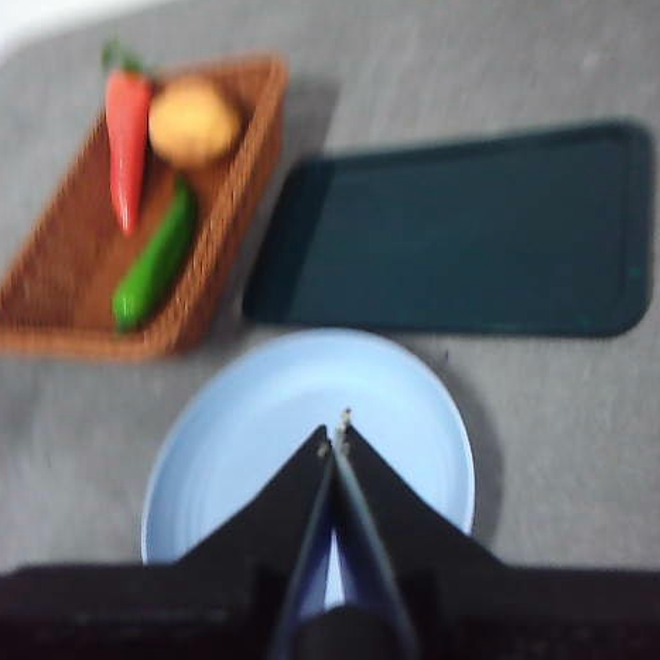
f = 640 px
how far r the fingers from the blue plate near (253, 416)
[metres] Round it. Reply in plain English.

0.29 m away.

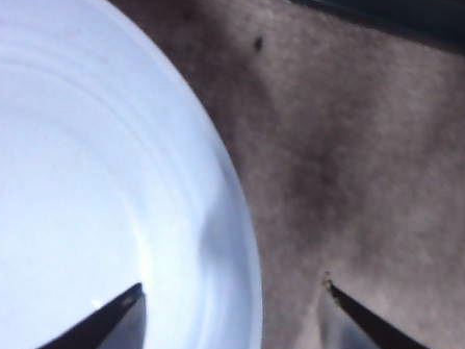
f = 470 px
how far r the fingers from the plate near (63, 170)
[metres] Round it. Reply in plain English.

0.07 m away.

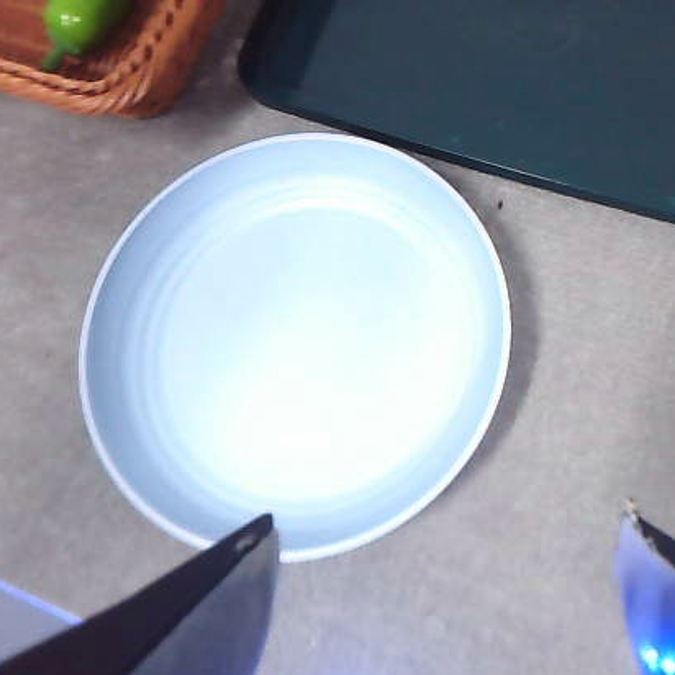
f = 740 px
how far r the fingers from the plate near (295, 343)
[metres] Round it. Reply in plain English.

0.24 m away.

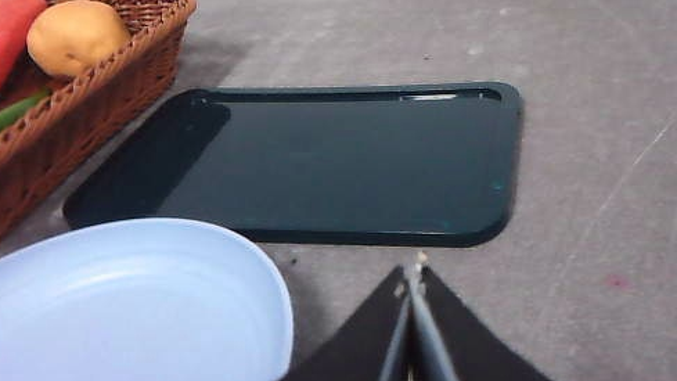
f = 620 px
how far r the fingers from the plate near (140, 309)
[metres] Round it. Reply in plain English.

0.22 m away.

